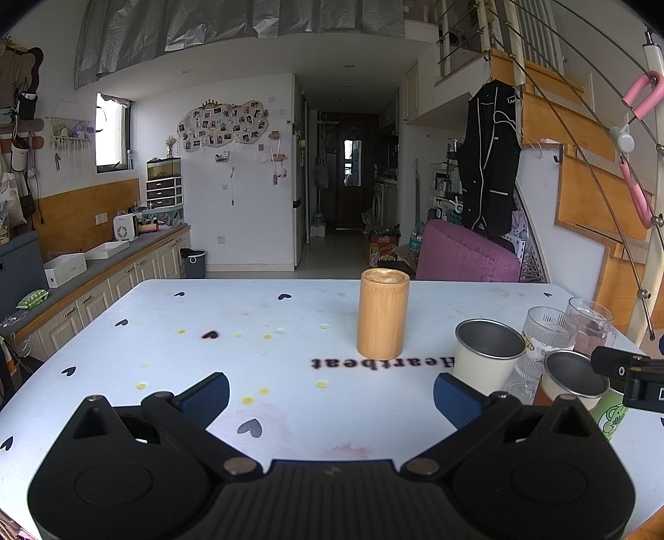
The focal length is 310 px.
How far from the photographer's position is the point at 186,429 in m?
0.072

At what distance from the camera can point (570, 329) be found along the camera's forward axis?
0.294 meters

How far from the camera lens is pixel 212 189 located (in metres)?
2.702

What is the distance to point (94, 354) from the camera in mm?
418

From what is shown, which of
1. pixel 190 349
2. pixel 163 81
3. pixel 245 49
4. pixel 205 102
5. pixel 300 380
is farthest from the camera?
pixel 205 102

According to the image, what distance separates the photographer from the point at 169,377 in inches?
15.35

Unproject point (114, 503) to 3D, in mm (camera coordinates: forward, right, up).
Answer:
(39, -41, -38)

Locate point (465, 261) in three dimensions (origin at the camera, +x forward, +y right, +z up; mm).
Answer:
(1123, 517, 165)

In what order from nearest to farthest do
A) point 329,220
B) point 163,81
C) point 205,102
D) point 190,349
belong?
point 190,349 < point 163,81 < point 205,102 < point 329,220

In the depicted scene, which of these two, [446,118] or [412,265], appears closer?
[446,118]

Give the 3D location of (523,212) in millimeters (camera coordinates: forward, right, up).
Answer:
(922, 684, 323)

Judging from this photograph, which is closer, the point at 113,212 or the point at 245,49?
the point at 245,49

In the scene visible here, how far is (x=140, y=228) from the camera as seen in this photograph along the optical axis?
7.799 feet

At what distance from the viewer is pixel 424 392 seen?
1.244ft

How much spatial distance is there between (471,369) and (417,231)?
2.630 m

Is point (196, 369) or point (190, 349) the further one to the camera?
point (190, 349)

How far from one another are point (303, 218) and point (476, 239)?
2.705 m

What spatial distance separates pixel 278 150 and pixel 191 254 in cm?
127.6

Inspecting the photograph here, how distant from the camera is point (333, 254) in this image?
3.546m

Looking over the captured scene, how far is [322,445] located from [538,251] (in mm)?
947

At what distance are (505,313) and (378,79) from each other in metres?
2.872

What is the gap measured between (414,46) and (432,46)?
0.132 metres

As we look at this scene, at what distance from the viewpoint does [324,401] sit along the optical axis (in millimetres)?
367
